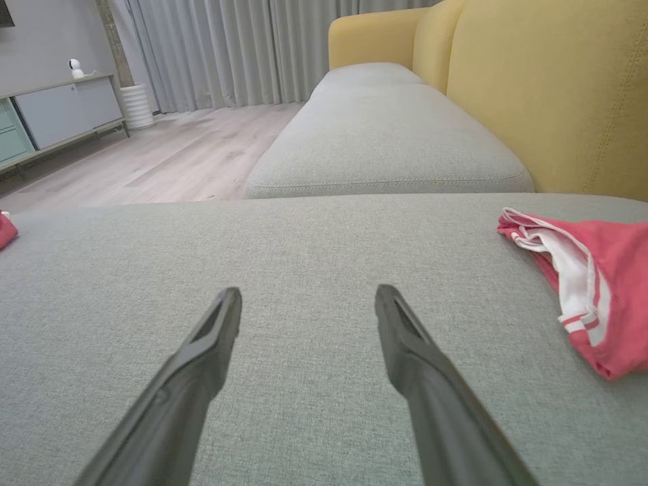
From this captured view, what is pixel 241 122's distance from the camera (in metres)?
2.916

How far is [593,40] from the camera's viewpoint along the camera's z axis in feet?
1.668

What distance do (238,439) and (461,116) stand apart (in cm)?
92.3

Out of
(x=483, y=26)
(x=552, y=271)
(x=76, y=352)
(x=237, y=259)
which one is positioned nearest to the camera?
(x=76, y=352)

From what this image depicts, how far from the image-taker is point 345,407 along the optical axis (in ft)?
0.622

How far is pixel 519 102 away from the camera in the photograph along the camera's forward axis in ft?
2.425

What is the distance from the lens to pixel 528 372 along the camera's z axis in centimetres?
20.3

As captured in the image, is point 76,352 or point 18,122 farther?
point 18,122

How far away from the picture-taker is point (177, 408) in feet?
0.203

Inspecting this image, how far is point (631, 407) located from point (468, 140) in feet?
1.995

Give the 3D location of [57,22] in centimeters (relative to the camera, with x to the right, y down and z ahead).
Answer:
(-203.5, -169.3, 245.1)

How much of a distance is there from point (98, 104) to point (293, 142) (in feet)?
8.096

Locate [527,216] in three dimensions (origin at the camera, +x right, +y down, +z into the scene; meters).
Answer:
(0.180, -0.023, 0.306)

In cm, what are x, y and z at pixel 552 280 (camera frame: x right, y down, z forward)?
(18.0, 3.0, 26.9)

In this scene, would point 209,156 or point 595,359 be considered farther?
point 209,156

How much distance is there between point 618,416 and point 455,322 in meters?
0.099

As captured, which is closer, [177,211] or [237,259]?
[237,259]

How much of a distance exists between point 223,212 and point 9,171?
2577 millimetres

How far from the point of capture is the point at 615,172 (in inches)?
20.19

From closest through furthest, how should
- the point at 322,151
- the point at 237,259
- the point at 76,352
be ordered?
the point at 76,352 < the point at 237,259 < the point at 322,151

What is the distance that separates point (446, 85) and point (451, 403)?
1.704 metres

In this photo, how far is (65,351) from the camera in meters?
0.235

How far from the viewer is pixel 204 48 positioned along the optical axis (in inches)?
134.95
